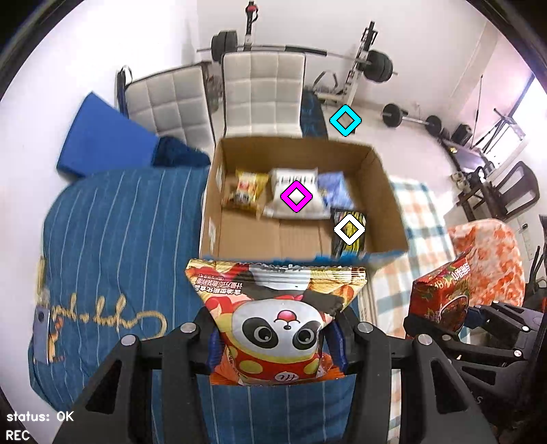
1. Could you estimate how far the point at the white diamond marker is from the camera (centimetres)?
Roughly 40.1 cm.
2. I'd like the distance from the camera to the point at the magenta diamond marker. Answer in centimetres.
It's roughly 38.6 cm from the lens.
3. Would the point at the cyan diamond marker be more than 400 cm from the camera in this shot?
No.
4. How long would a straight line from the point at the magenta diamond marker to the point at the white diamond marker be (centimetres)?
Approximately 12.5 cm.
